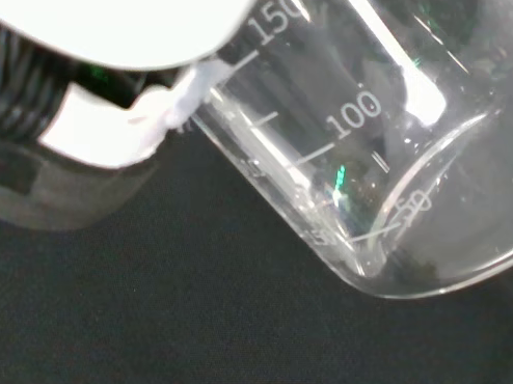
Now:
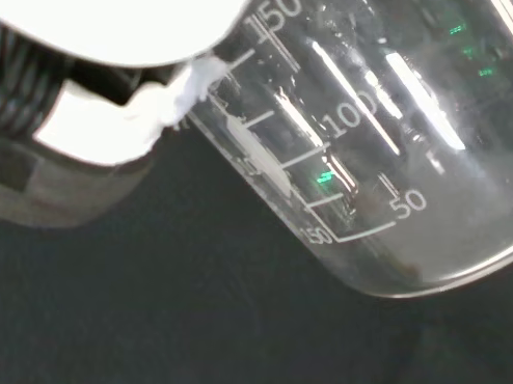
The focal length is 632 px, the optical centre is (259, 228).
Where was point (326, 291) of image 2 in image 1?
[401, 331]
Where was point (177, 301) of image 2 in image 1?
[236, 345]
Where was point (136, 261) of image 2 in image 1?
[191, 302]
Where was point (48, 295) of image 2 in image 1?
[101, 340]
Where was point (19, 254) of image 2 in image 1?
[70, 299]
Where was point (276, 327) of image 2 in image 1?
[347, 372]
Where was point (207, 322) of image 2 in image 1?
[269, 367]
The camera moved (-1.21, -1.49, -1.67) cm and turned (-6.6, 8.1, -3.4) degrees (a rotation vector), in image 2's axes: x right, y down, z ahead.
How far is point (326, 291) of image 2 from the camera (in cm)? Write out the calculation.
Same point in image 1: (401, 331)
Lens distortion: small
Corrected for the turn = (401, 331) rotated by (6.6, -8.1, 3.4) degrees = (304, 261)
Shift in y = 261 - 291 = -30 px
Pixels from centre = 261 - 228 = 33 px
Depth = (focal length × move down - pixels from centre × move ahead) / shift = (632 × (-1.49) - 33 × (-1.67)) / (-30) = (-941.68 - (-55.11)) / (-30) = -886.57 / (-30) = 29.6 cm
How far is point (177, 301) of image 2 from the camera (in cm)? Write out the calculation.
Same point in image 1: (236, 345)
Lens distortion: small
Corrected for the turn = (236, 345) rotated by (6.6, -8.1, 3.4) degrees = (142, 268)
Shift in x = 142 - 177 = -35 px
Pixels from centre = 142 - 259 = -117 px
Depth = (focal length × move right - pixels from centre × move ahead) / shift = (632 × (-1.21) - (-117) × (-1.67)) / (-35) = (-764.72 - 195.39) / (-35) = -960.11 / (-35) = 27.4 cm
